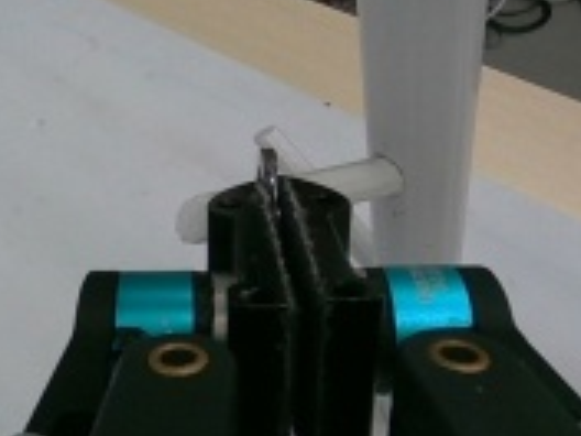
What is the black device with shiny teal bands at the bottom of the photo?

A robotic gripper

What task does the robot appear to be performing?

Apparently hanging an item on, or removing it from, a peg

how far past the stand at pixel (414,4) is the point at (11,54), depth-wise
Use meters.

0.295

I'm checking: the point at (440,4) further than 0.17 meters from the camera?

Nope.

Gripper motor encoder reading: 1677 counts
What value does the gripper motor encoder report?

1677 counts

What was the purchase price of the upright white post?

The photo does not show what the post cost, so its price cannot be determined.

